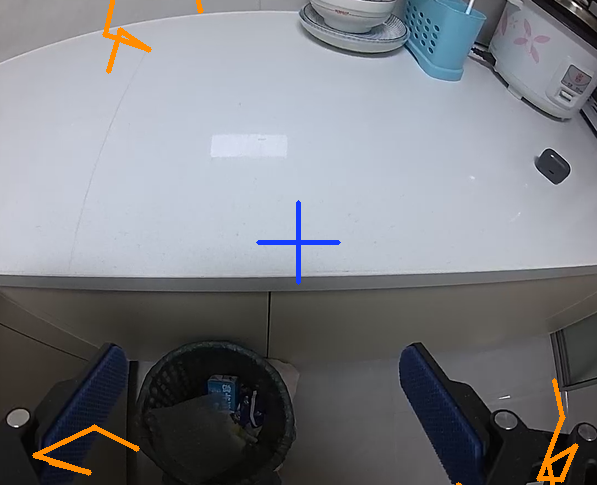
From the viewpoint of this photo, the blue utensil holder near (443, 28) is 41.1 cm away.
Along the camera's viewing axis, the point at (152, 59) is 45.4 cm out.
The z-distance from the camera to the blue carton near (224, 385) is 69.7 cm.
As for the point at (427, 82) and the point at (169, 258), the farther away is the point at (427, 82).
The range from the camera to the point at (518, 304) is 49.1 cm.
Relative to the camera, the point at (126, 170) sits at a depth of 34.2 cm.
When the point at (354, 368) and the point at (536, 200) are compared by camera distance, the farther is the point at (354, 368).
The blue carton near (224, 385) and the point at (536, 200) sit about 69.6 cm from each other.
